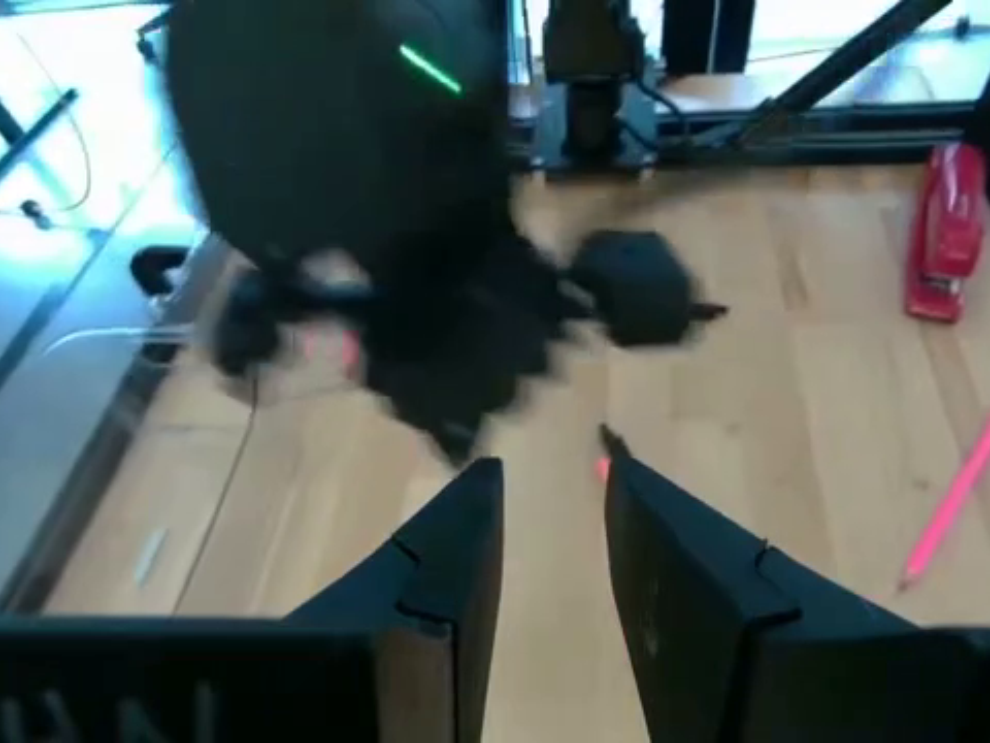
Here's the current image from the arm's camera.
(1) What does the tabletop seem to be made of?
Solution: Light-coloured wood
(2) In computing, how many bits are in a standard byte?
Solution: Eight
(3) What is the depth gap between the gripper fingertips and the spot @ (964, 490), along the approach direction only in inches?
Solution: 11.1
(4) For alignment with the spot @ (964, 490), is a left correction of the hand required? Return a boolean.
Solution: False
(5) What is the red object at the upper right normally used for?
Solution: It is a stapler, used to fasten sheets of paper together.
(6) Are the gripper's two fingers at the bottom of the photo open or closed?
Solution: Open, with a gap between them
